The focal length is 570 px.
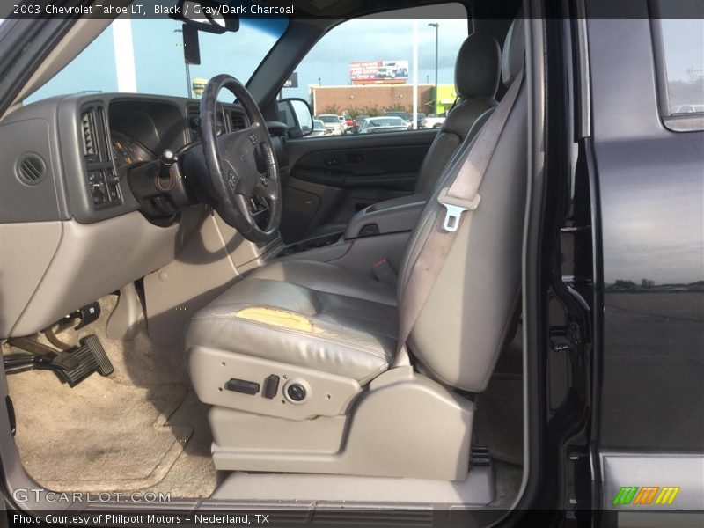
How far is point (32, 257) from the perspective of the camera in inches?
57.1

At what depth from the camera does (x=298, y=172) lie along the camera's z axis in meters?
3.46

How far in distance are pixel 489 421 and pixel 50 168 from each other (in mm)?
1361

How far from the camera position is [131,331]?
2.24m

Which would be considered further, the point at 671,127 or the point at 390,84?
the point at 390,84

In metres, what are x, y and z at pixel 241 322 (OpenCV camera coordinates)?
(-0.27, 0.14, 1.39)

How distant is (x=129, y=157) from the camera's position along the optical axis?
6.11 ft

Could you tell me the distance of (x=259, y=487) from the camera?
1395 mm

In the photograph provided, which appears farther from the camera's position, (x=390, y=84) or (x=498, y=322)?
(x=390, y=84)

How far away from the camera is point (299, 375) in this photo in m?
1.36

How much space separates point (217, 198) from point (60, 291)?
0.49 metres

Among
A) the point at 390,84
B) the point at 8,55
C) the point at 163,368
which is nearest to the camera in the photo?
the point at 8,55

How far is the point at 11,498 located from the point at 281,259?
119 cm

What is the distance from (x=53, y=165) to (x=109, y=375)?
3.25ft

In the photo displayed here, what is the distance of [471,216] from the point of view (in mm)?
1203

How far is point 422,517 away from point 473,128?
120cm

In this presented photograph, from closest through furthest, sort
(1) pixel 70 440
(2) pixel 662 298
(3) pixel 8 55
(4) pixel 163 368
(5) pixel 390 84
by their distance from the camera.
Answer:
(2) pixel 662 298 < (3) pixel 8 55 < (1) pixel 70 440 < (4) pixel 163 368 < (5) pixel 390 84

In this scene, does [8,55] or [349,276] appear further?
[349,276]

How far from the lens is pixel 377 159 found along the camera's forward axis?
3426mm

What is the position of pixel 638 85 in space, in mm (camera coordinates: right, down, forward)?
(505, -314, 1002)

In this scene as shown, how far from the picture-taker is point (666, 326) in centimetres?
96

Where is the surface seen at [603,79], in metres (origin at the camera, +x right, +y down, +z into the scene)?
(0.45, -0.33, 1.02)

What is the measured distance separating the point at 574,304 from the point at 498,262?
0.21m
